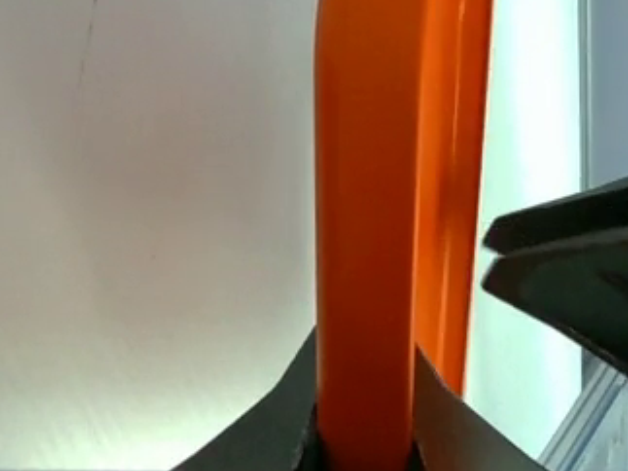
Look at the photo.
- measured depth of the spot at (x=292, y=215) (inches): 12.1
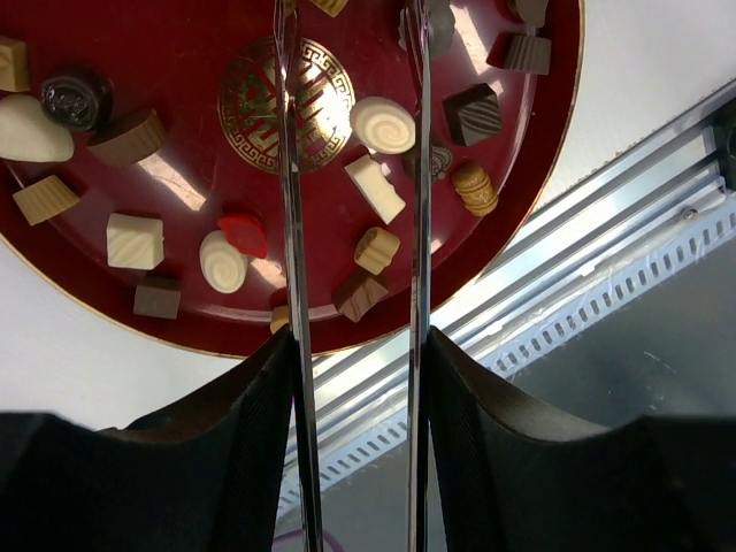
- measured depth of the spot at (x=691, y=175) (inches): 12.5
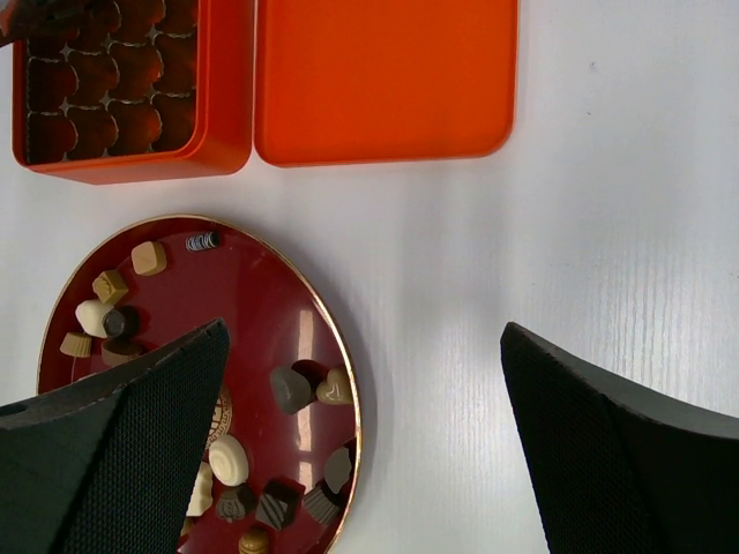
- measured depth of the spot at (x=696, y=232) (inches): 9.9
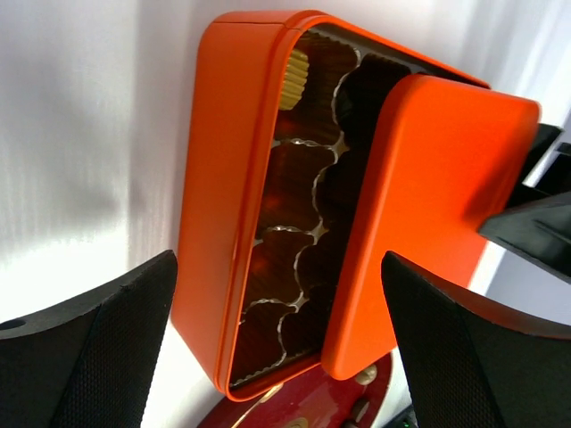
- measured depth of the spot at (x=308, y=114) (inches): 6.4
